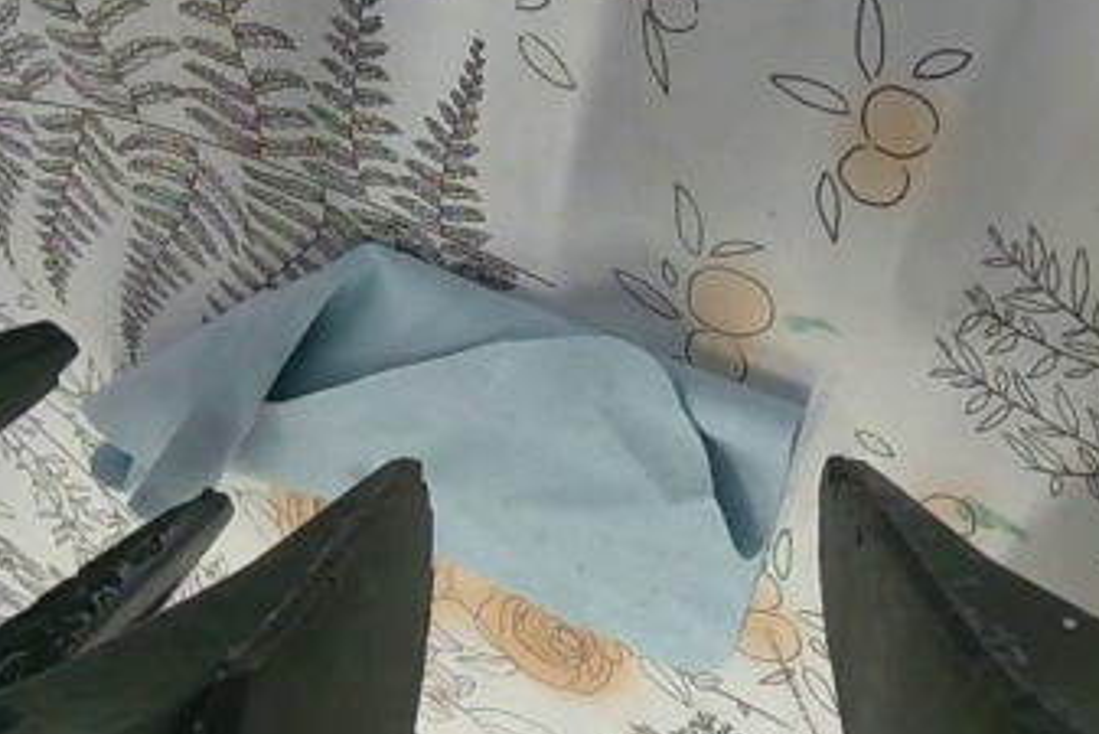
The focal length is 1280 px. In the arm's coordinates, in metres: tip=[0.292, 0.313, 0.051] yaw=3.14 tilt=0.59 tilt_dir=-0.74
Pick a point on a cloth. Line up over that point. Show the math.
Cloth: pixel (490, 432)
Spot straight below the gripper: (744, 347)
Offset right in the image ~ -0.039 m
Offset up in the image ~ -0.021 m
Image right, in the arm's axes = (cos(yaw), sin(yaw)) = (cos(3.14), sin(3.14)) = (-1.000, 0.002)
Image up, in the arm's axes = (-sin(yaw), cos(yaw)) = (-0.002, -1.000)
Move = offset right * image right + offset up * image up = -0.039 * (-1.000, 0.002) + (-0.021) * (-0.002, -1.000) = (0.039, 0.021) m
Goal = tip + move = (0.292, 0.313) + (0.039, 0.021) = (0.331, 0.334) m
Length of the move = sqrt(0.039**2 + 0.021**2) = 0.044 m
Lined up already (within 0.02 m)? 0.044 >= 0.02, so no
